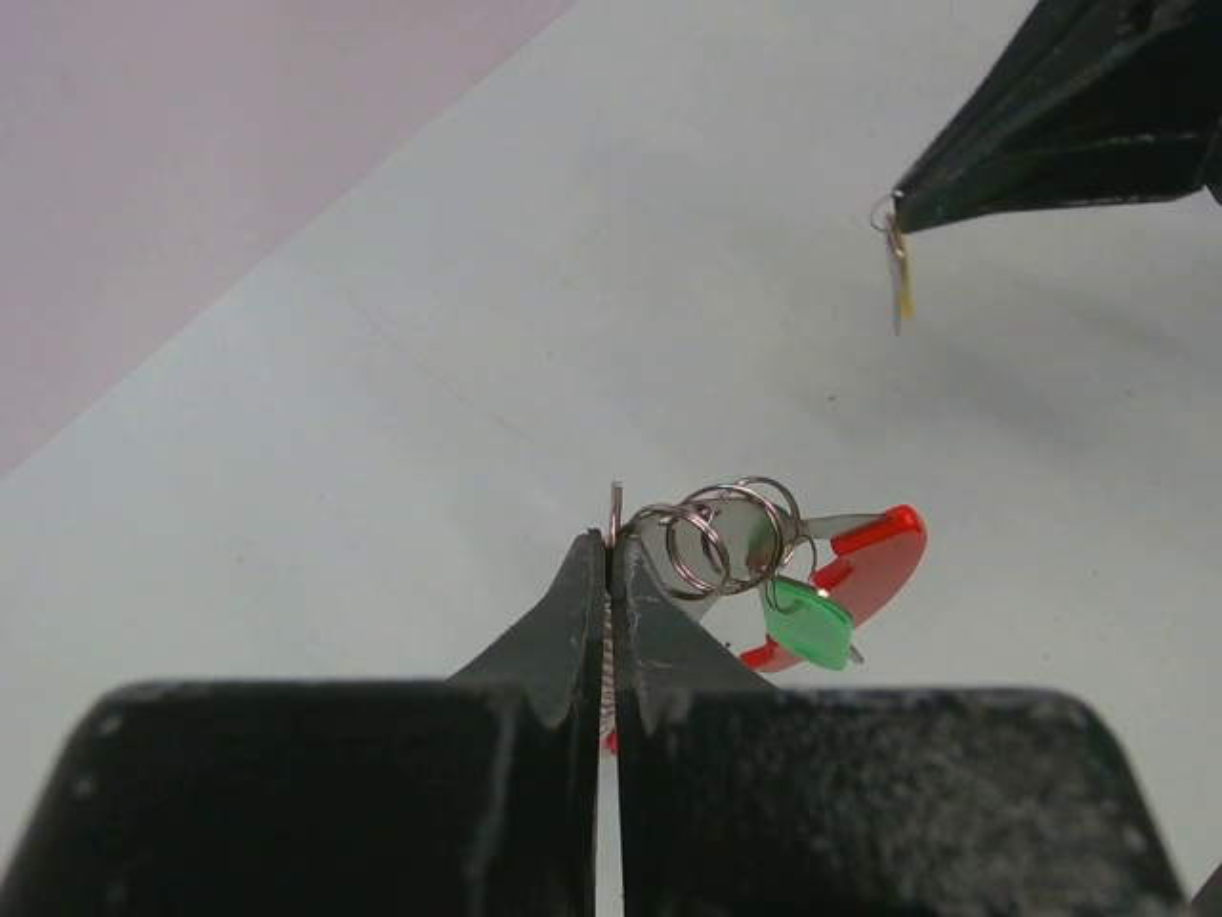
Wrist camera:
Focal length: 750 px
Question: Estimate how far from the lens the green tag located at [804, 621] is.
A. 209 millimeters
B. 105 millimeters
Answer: A

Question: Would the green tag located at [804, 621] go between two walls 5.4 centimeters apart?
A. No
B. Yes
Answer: B

